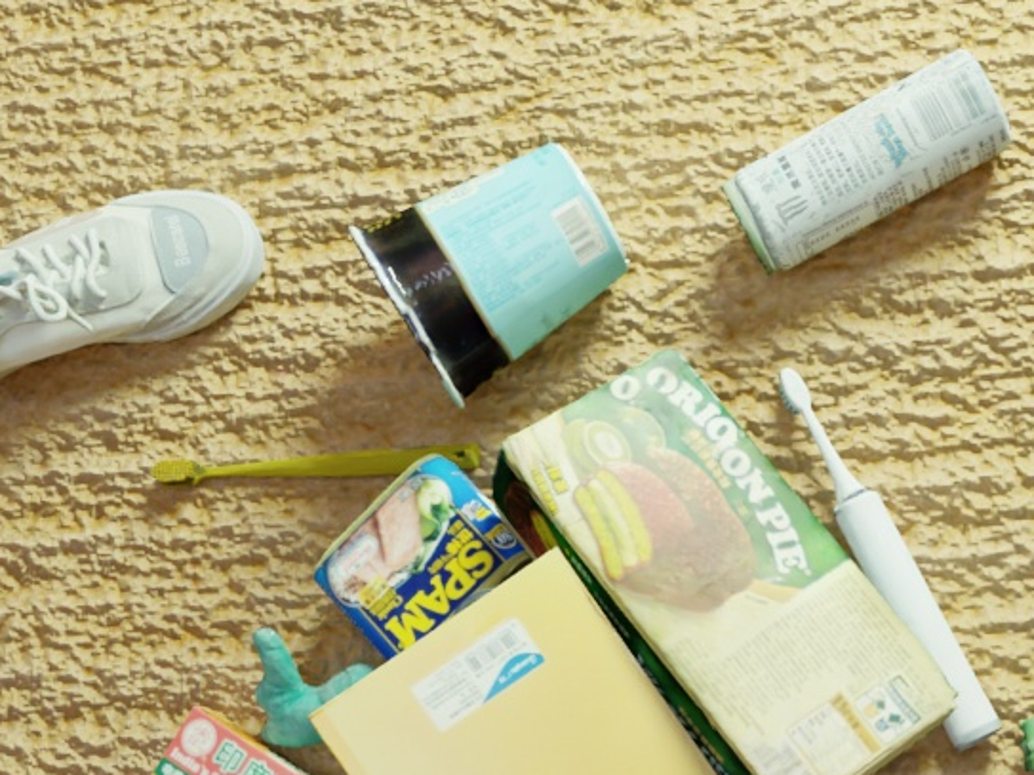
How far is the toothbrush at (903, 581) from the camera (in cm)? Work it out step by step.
Edges: (783, 369), (981, 742)
Actual span across the line of sight ≈ 21.9 cm
Apparent span = sqrt((981 - 783)^2 + (742 - 369)^2) = 422 px
Focal length ≈ 1750 px
Depth = focal length * actual span / apparent span = 1750 * 21.9 / 422 = 90.8 cm
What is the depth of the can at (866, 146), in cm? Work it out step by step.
Edges: (745, 230), (996, 91)
Actual span across the line of sight ≈ 15.1 cm
Apparent span = sqrt((996 - 745)^2 + (230 - 91)^2) = 287 px
Depth = focal length * actual span / apparent span = 1750 * 15.1 / 287 = 92.1 cm
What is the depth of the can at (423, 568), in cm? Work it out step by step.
Edges: (343, 614), (489, 497)
Actual span across the line of sight ≈ 10.0 cm
Apparent span = sqrt((489 - 343)^2 + (614 - 497)^2) = 187 px
Depth = focal length * actual span / apparent span = 1750 * 10.0 / 187 = 93.6 cm
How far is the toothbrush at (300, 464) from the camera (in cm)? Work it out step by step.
Edges: (152, 475), (481, 458)
Actual span across the line of sight ≈ 18.4 cm
Apparent span = sqrt((481 - 152)^2 + (475 - 458)^2) = 329 px
Depth = focal length * actual span / apparent span = 1750 * 18.4 / 329 = 97.9 cm
